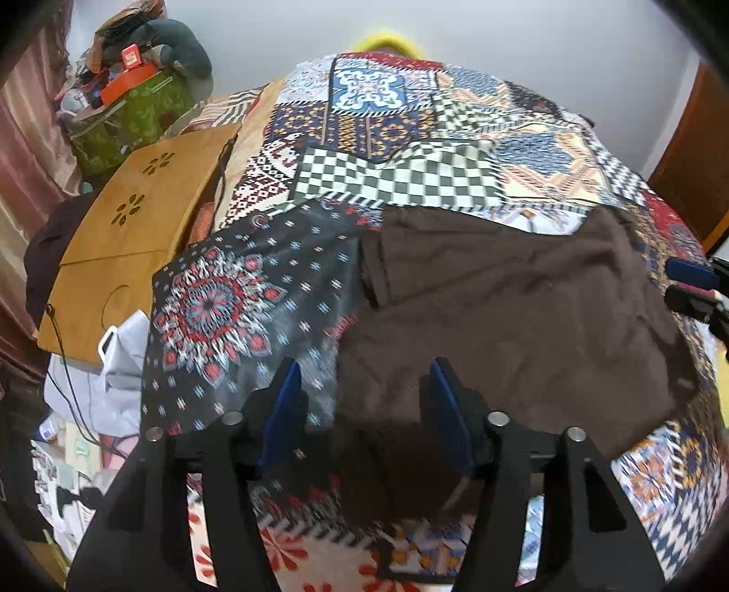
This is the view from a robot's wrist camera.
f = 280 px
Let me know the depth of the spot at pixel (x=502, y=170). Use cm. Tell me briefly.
I'd say 24.8 cm.
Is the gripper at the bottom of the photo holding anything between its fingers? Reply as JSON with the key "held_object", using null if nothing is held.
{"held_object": null}
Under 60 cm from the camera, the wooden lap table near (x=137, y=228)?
yes
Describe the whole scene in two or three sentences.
A dark brown piece of fabric, apparently a garment, is spread on a bed with a colourful patchwork-patterned cover. A wooden folding table with paw-print cutouts stands on edge to the left, with a pile of bags and other items behind it. Black gripper fingers with blue pads reach in from the bottom, and part of another similar gripper shows at the right edge.
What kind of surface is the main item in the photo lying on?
A bed with a patterned cover
